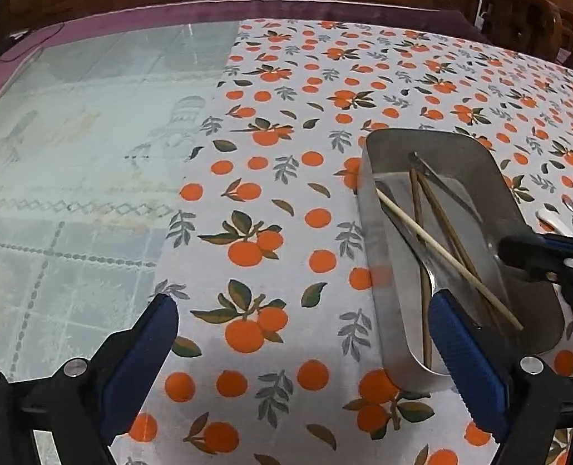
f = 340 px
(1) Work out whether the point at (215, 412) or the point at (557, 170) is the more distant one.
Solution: It's the point at (557, 170).
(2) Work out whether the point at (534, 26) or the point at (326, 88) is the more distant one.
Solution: It's the point at (534, 26).
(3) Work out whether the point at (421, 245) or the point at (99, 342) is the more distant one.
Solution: It's the point at (421, 245).
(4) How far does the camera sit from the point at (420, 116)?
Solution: About 383 millimetres from the camera.
